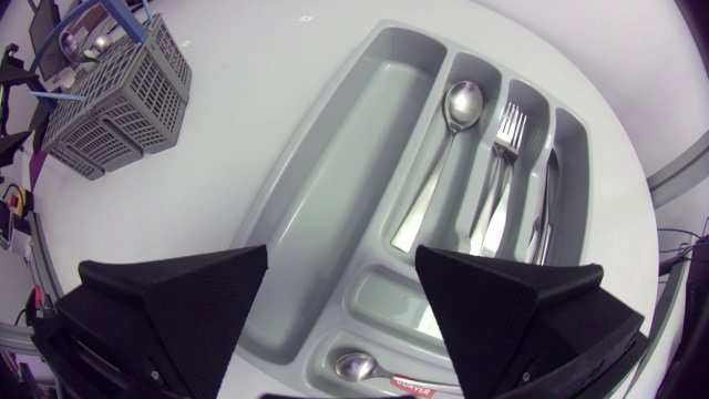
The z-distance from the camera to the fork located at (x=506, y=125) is 23 cm.
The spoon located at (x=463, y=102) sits 24 cm from the camera.
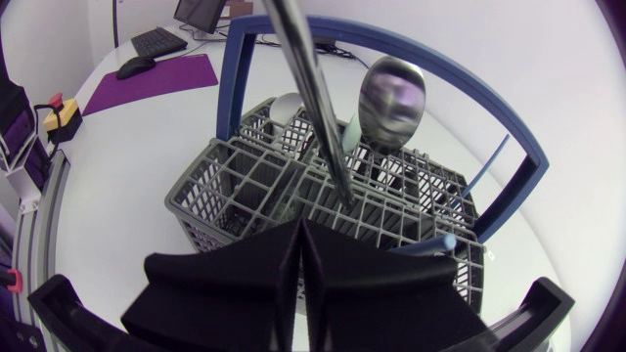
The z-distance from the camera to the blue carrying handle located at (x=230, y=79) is 13 cm.
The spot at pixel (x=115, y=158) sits 25 cm from the camera.
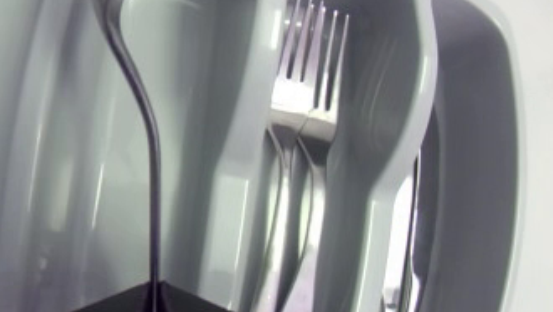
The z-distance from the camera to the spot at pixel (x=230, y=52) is 13 cm.
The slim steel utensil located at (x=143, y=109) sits 14 cm from the camera.
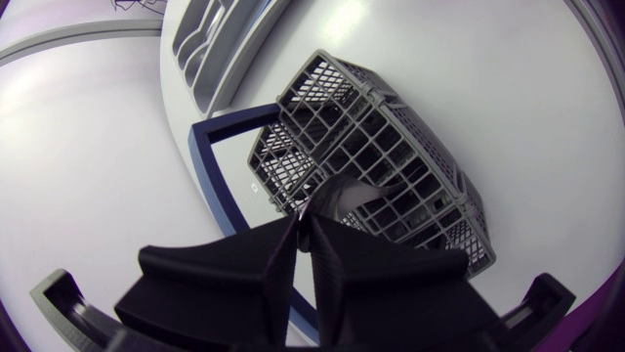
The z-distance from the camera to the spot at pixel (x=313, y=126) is 19 cm.
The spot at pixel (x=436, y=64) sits 20 cm from the camera.
